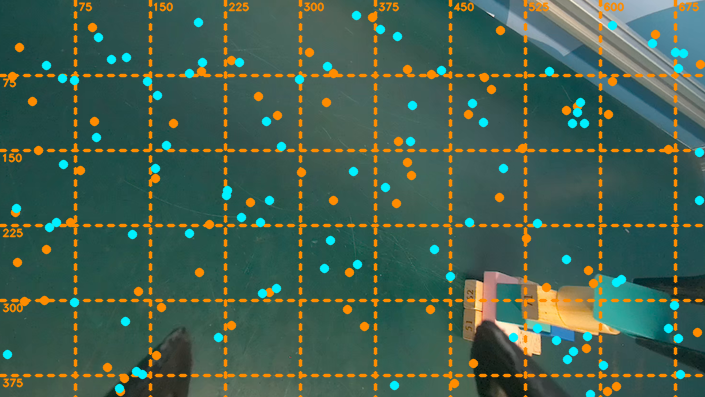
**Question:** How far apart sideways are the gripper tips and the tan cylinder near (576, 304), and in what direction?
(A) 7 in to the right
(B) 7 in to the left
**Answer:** A

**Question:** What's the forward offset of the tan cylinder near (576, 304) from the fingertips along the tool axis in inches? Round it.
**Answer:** 4 in

